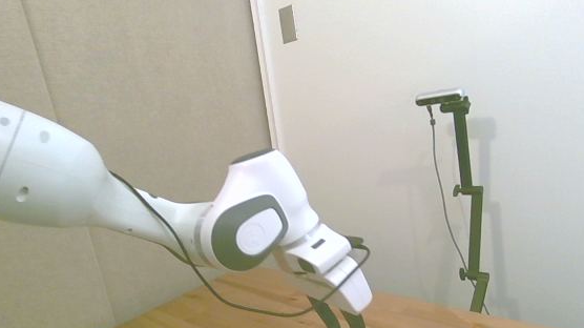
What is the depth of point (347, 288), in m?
0.565
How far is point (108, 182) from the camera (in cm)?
48.4
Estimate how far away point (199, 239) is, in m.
0.532
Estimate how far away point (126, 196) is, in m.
0.535
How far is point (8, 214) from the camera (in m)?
0.384
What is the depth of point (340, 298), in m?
0.591
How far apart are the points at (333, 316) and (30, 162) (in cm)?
50.3
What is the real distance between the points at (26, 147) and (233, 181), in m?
0.232
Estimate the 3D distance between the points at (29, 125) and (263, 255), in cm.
28.3
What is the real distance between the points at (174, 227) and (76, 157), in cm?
20.1
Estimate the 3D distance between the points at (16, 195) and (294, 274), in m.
0.407
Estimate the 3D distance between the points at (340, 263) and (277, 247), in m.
0.094
